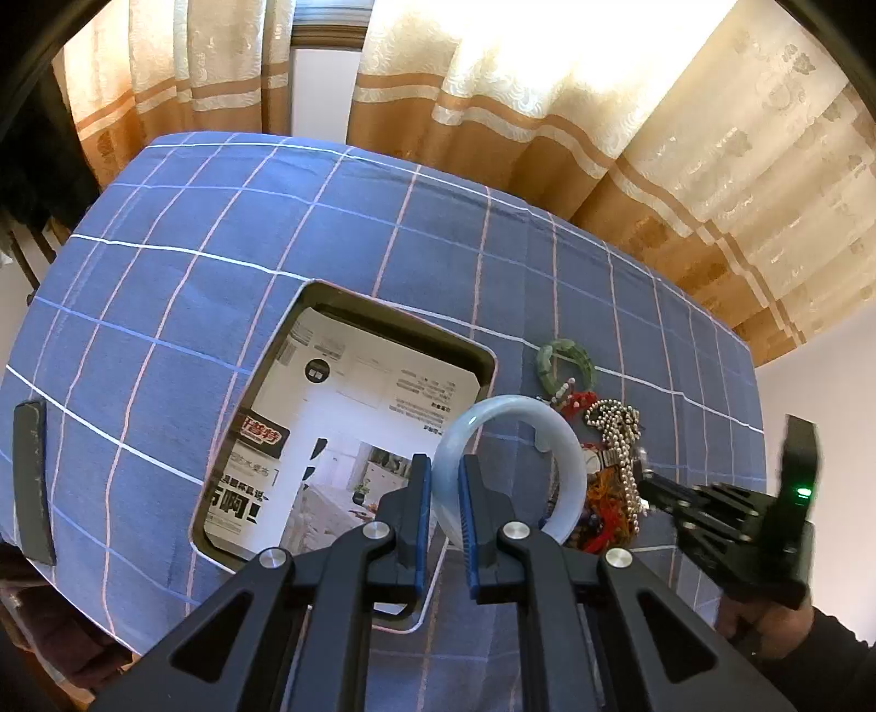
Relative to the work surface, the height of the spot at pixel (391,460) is 0.000 m.
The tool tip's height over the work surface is 0.113 m.
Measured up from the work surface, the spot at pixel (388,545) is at 0.158 m.
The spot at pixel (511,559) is 0.169 m above the work surface.
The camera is 0.243 m above the work surface.
